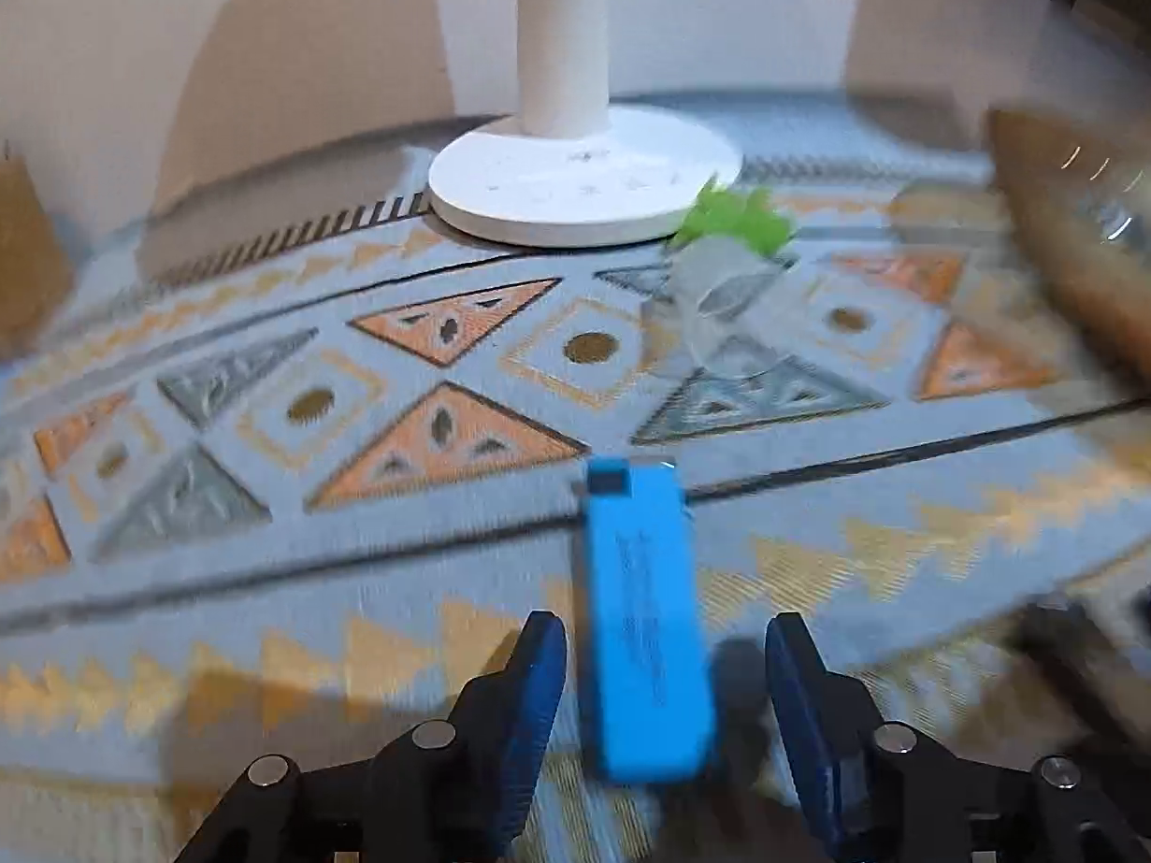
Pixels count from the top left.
[request] If pixels are streamed from the bottom row upward, does the green toy arrive after the blue bar?
[reply] Yes
[request] Someone ordered these by distance from the lens, farthest first: the blue bar, then the green toy. Is that correct or wrong?
[reply] Wrong
[request] Of the green toy and the blue bar, is the blue bar the one that isn't nearer the camera?
[reply] No
[request] For the part of the patterned cloth at column 294, row 604 to be deleted by the crop, which half of the frame should be trimmed off, right or left?
[reply] Left
